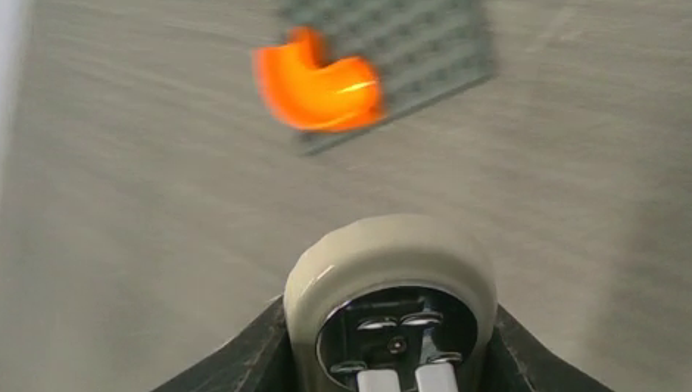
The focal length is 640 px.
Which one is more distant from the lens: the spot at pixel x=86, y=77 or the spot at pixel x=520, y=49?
Comparing how far the spot at pixel x=86, y=77 and the spot at pixel x=520, y=49 are from the camera, the farther is the spot at pixel x=86, y=77.
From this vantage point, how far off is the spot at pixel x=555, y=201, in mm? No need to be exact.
The camera is separated from the spot at pixel x=555, y=201 by 289 mm.
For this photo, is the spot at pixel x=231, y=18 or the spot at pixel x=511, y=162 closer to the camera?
Comparing the spot at pixel x=231, y=18 and the spot at pixel x=511, y=162, the smaller distance from the camera belongs to the spot at pixel x=511, y=162.
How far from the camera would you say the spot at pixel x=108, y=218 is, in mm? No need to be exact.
The spot at pixel x=108, y=218 appears at a camera distance of 537 mm.
